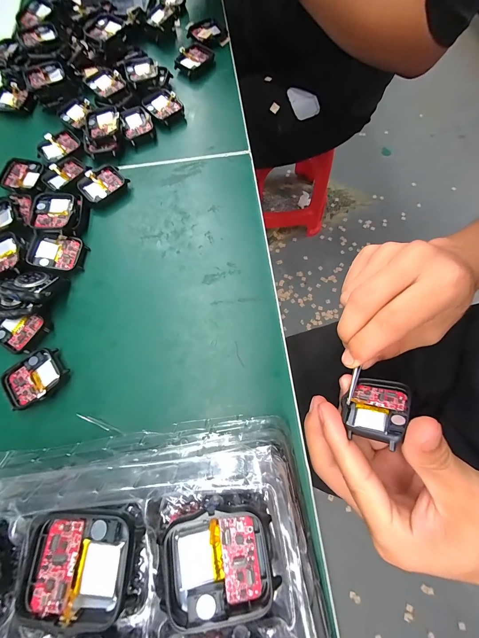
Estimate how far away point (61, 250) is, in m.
0.23
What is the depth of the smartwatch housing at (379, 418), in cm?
16.2
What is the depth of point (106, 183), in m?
0.26
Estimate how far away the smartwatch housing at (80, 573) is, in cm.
10.6
